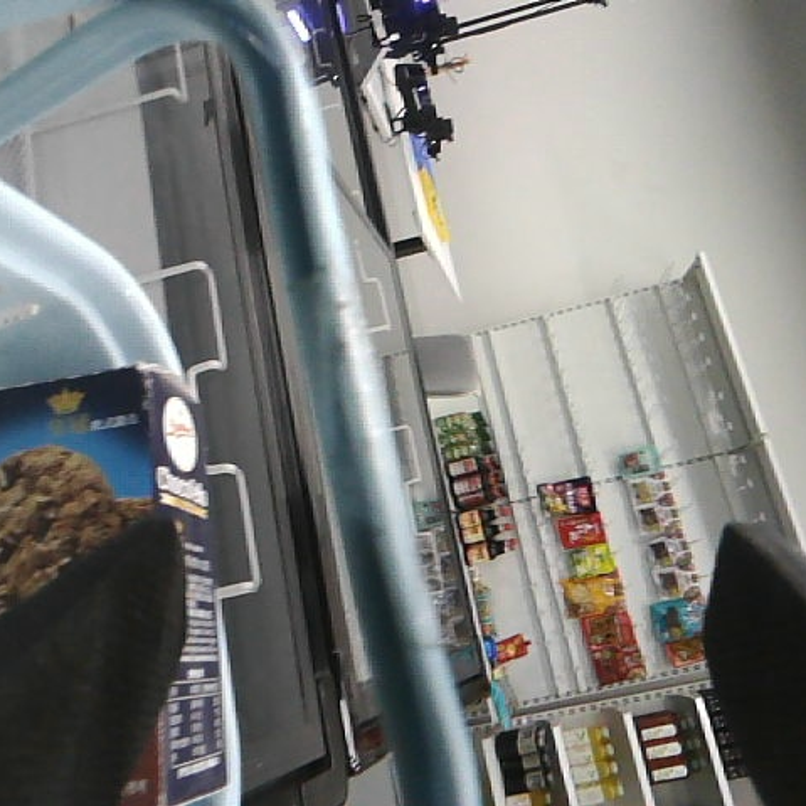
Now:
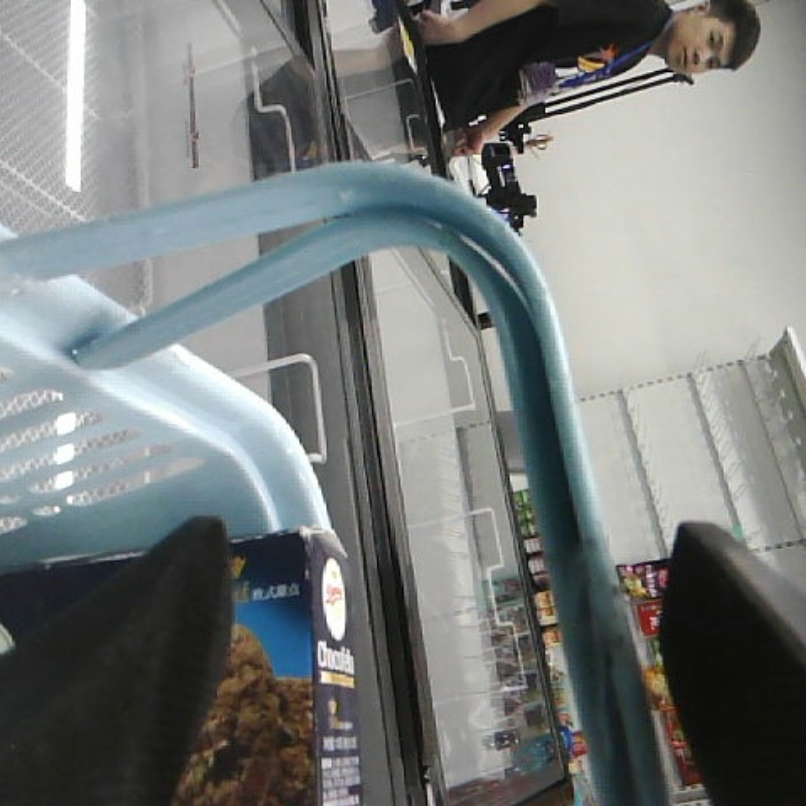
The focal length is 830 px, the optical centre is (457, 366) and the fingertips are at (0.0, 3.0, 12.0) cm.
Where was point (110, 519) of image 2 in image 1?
out of view
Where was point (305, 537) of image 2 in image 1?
[142, 372]
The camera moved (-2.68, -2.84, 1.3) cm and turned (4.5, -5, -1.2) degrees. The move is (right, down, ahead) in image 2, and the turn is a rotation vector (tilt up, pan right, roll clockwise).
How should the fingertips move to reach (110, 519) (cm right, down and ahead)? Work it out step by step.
Match in image 1: out of view, so can't triangulate
Depth by eye ≈ 26.1 cm
Right of the camera = (x - centre x) * depth / focal length = (110 - 457) * 26.1 / 830 = -10.9 cm
Down from the camera = (y - centre y) * depth / focal length = (519 - 366) * 26.1 / 830 = 4.8 cm
Offset = (right, down, depth) - fingertips = (-10.9, 4.8, 26.1) - (0.0, 3.0, 12.0) = (-10.9, 1.8, 14.1) cm
If I closed now, would that point be between the fingertips? no
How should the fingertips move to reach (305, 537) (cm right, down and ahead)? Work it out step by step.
Match in image 1: (142, 372)
Lens distortion: small
Without the rotation = (142, 372) rotated by (-4.5, 5, 1.2) degrees = (221, 431)
Disparity in y = 431 - 537 = -106 px
Pixels from centre = 431 - 366 = 65 px
Depth = (focal length * move down - pixels from centre * move ahead) / disparity = (830 * (-2.84) - 65 * 1.3) / (-106) = (-2357.2 - 84.5) / (-106) = -2441.7 / (-106) = 23.0 cm
Right of the camera = (x - centre x) * depth / focal length = (305 - 457) * 23.0 / 830 = -4.2 cm
Down from the camera = (y - centre y) * depth / focal length = (537 - 366) * 23.0 / 830 = 4.7 cm
Offset = (right, down, depth) - fingertips = (-4.2, 4.7, 23.0) - (0.0, 3.0, 12.0) = (-4.2, 1.7, 11.0) cm
If I closed now, would that point be between the fingertips? no
